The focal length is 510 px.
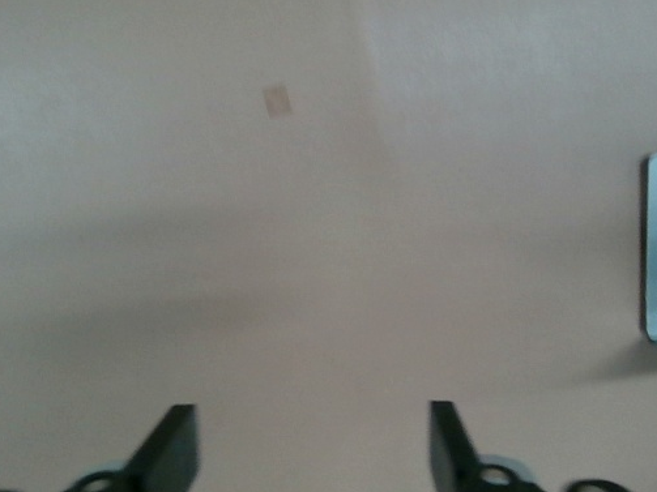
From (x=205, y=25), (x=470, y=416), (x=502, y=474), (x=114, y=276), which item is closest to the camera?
(x=502, y=474)

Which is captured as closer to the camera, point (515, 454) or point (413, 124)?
point (413, 124)

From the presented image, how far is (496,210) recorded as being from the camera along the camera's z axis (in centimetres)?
53.3

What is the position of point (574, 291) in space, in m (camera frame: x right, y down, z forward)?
(0.274, 0.051, 0.554)

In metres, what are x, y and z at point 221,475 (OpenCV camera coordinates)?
(-0.125, 0.269, 0.603)

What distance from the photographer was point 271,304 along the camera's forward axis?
0.56 meters

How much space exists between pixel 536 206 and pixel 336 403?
31.2 centimetres

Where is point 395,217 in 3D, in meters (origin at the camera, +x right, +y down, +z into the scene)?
(0.071, -0.031, 0.534)

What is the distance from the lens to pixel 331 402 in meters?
0.58

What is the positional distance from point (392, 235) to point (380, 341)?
0.12m

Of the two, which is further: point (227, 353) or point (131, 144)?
point (227, 353)

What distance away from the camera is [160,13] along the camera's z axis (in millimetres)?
487

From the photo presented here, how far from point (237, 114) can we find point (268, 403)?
0.32 metres

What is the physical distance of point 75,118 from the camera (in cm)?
50.9

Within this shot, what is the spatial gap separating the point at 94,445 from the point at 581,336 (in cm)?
57.1

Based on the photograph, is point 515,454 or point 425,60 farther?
point 515,454

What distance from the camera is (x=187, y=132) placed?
513mm

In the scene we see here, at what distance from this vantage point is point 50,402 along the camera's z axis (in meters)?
0.58

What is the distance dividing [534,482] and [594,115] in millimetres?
435

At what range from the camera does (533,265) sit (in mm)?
547

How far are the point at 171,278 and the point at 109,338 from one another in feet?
0.33

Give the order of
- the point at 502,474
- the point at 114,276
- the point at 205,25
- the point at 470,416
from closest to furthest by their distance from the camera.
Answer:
the point at 502,474, the point at 205,25, the point at 114,276, the point at 470,416

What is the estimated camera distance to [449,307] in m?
0.56
